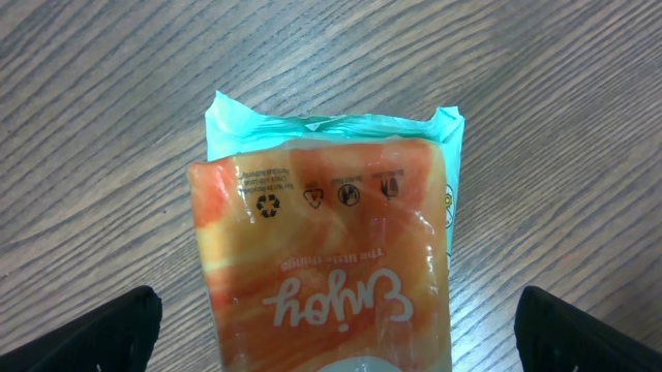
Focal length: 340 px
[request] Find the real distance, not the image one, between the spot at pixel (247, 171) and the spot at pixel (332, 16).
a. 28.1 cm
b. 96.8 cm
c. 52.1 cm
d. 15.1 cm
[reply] d.
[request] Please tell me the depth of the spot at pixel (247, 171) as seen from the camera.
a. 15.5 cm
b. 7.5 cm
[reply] b.
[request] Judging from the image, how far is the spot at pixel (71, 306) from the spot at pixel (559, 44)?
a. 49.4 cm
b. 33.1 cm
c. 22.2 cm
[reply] b.
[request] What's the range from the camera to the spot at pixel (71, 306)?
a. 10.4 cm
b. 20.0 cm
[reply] b.
